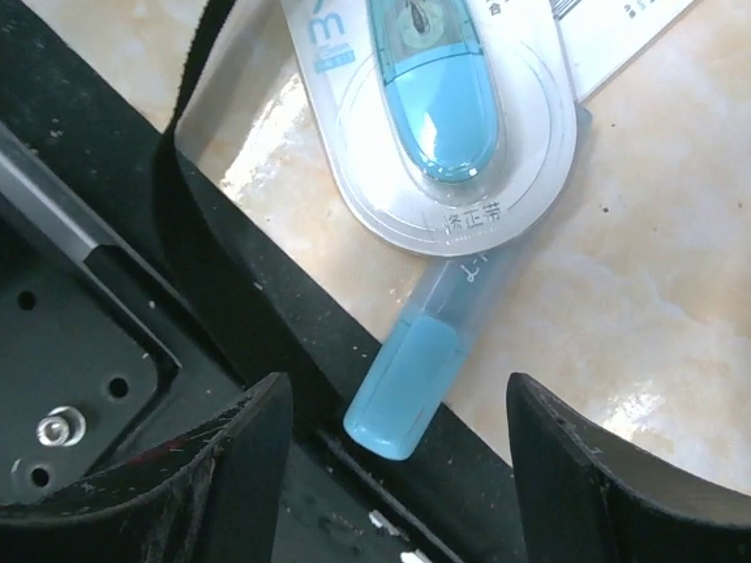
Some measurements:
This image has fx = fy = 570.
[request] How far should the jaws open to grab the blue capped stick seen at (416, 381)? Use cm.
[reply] It's about 2.3 centimeters across.
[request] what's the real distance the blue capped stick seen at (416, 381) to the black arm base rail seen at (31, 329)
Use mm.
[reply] Around 124 millimeters, point to point.
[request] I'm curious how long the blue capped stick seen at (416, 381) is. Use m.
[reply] I make the blue capped stick seen at (416, 381) about 0.066 meters.
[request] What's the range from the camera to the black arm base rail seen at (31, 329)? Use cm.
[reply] Close to 17.8 centimeters.
